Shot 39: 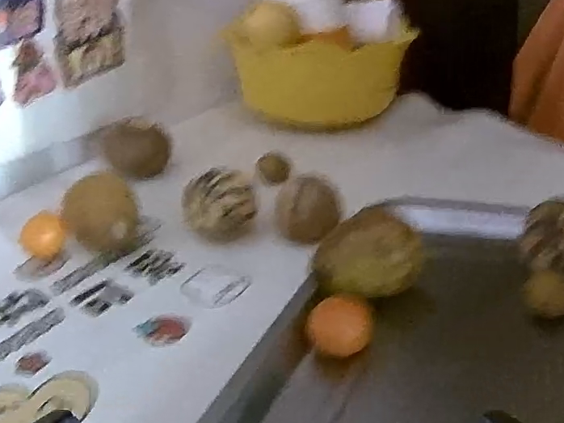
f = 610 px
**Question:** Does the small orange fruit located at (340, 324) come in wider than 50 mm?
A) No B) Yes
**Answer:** A

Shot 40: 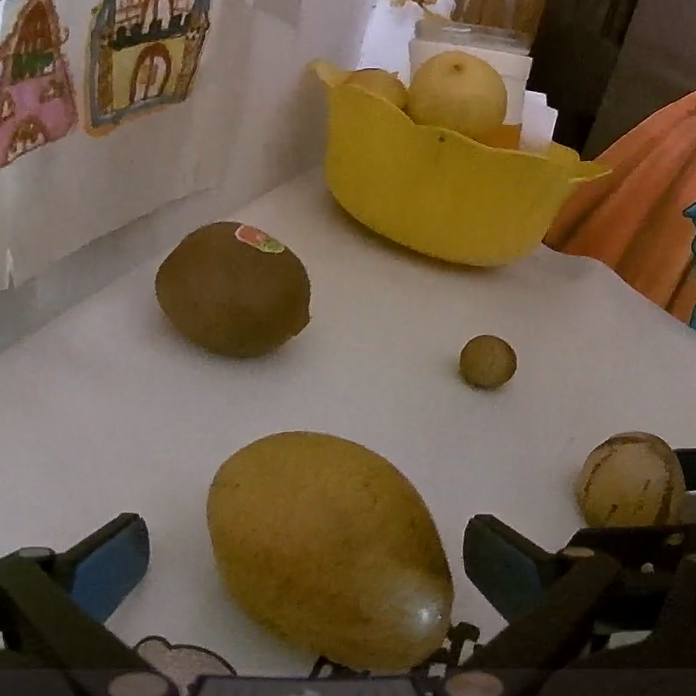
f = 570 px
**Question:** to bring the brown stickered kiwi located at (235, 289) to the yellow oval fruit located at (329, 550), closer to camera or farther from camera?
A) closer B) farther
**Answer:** A

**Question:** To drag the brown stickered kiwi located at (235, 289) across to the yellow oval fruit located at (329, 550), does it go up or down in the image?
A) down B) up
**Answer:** A

